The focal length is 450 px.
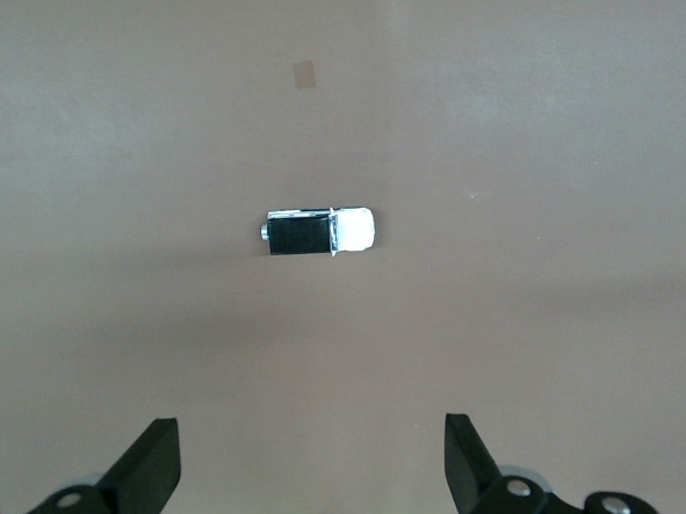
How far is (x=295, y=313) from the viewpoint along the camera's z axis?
582mm

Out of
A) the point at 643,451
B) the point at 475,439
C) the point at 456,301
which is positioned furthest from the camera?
the point at 643,451

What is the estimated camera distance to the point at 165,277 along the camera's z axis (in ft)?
1.89

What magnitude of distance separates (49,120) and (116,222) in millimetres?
142

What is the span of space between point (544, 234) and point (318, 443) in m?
0.41

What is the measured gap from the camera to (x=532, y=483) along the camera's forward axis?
0.351ft

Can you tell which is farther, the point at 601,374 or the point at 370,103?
the point at 601,374

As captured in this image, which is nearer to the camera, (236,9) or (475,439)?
(475,439)

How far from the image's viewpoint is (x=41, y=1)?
511 millimetres

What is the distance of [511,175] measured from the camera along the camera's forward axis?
0.54m

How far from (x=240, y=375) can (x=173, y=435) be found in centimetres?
46.4

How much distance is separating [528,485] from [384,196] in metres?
0.46

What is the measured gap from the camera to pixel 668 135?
0.52 meters

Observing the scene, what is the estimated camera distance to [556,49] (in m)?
0.51

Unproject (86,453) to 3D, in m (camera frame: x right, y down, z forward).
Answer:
(-0.363, 0.278, 0.632)

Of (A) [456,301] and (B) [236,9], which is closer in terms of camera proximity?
(B) [236,9]

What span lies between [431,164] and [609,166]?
0.21 m

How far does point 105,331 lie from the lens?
0.59 metres

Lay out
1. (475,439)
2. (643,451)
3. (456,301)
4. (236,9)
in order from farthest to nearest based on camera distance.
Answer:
(643,451), (456,301), (236,9), (475,439)

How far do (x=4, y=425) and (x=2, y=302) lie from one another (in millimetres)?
182

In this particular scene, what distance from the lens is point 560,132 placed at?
526 mm

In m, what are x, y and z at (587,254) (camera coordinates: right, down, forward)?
(0.304, -0.003, 0.555)

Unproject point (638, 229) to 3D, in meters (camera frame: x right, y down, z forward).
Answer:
(0.363, -0.034, 0.547)
